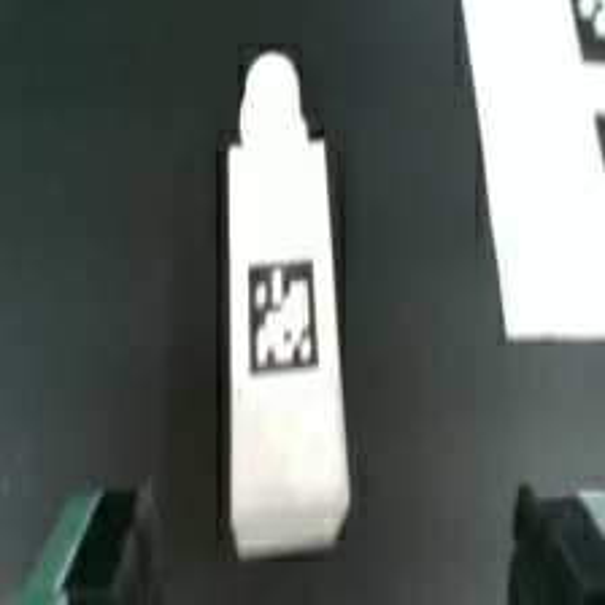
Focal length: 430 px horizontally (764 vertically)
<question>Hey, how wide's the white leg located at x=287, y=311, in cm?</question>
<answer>3.0</answer>
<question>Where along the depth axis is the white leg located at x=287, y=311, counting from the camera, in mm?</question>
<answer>125</answer>
